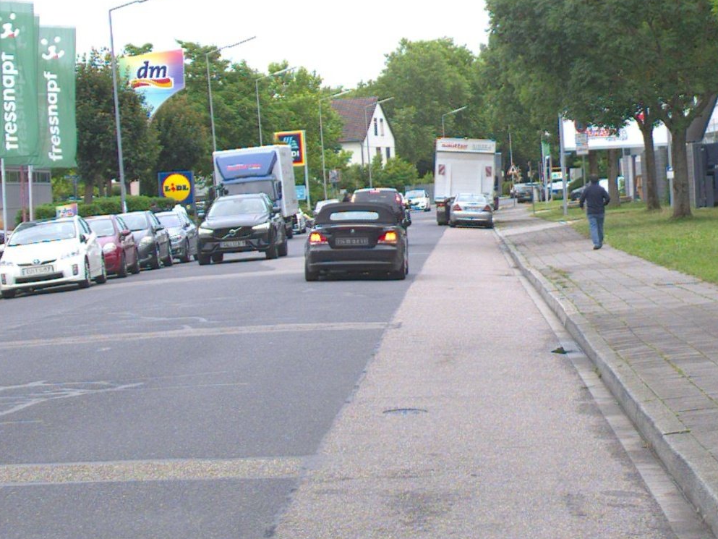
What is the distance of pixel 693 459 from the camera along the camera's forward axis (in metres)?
13.0

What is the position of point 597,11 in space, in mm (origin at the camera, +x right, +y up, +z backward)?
(6105, 6565, -63196)

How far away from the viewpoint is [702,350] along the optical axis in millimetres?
20048

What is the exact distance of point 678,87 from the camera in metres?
65.9

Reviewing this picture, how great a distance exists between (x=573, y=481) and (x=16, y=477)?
2966 mm

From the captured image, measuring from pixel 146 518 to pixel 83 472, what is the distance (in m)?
2.21

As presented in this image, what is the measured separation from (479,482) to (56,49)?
5084 centimetres

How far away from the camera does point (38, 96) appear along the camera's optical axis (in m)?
62.2

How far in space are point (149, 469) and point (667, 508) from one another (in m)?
3.10

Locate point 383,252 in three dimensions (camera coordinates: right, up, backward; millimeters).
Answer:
(418, 279, -41873)

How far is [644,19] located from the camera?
6291 centimetres

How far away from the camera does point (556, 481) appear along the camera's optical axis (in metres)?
12.8

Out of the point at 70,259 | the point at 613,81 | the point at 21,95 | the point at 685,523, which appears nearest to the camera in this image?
the point at 685,523

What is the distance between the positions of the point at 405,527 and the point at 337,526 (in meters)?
0.37

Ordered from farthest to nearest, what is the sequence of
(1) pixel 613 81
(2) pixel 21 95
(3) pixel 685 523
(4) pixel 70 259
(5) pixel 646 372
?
(1) pixel 613 81 → (2) pixel 21 95 → (4) pixel 70 259 → (5) pixel 646 372 → (3) pixel 685 523

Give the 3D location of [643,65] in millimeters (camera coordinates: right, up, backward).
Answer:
(7314, 5210, -63493)

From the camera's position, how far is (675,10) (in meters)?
62.4

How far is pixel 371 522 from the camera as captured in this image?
11119 mm

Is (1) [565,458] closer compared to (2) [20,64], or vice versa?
(1) [565,458]

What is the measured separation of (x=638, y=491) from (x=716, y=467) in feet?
1.84

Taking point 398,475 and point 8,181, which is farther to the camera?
point 8,181

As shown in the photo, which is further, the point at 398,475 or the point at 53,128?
the point at 53,128

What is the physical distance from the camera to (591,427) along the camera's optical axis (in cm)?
1580
